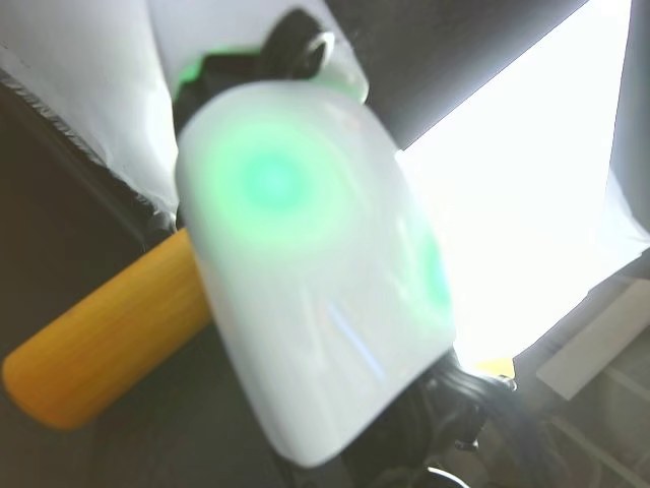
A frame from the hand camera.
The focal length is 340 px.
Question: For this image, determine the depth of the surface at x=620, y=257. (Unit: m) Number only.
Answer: 0.638

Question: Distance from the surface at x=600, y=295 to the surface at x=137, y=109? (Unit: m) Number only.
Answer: 2.487

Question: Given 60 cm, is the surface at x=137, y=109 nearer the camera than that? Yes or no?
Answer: Yes.

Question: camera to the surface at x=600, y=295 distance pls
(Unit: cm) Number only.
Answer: 199.1

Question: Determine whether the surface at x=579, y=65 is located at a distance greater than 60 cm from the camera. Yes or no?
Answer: No.

